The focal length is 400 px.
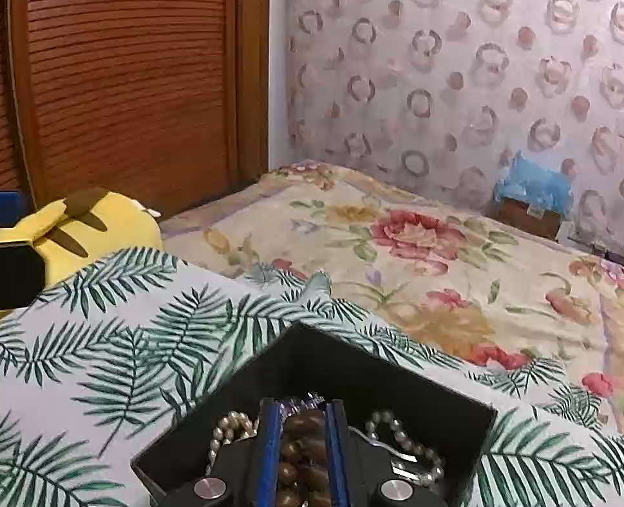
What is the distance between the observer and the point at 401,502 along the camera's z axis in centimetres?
6.7

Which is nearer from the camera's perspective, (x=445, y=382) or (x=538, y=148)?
(x=445, y=382)

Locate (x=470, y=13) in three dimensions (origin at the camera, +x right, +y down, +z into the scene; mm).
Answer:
(746, -1179, 1542)

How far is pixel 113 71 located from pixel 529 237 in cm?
128.3

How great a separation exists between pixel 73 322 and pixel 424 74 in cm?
192.7

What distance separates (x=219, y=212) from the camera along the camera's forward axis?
105.7cm

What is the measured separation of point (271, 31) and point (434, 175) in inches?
47.20

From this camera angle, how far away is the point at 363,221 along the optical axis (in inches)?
46.00

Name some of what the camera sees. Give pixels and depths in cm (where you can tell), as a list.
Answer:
- brown wooden bead string (299, 480)
- black square box (241, 396): 20.2 cm

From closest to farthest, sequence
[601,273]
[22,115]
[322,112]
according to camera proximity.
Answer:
[22,115], [601,273], [322,112]

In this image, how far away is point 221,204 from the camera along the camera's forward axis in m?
1.132

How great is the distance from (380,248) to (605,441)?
84.4cm

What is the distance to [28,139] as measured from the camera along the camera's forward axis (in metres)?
0.683

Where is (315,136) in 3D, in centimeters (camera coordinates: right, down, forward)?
(2.1, -68.0, 223.7)

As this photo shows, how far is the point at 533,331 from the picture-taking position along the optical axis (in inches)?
29.56

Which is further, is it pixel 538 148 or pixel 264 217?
pixel 538 148

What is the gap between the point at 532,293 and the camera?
0.893 metres

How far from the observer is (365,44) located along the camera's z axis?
73.18 inches
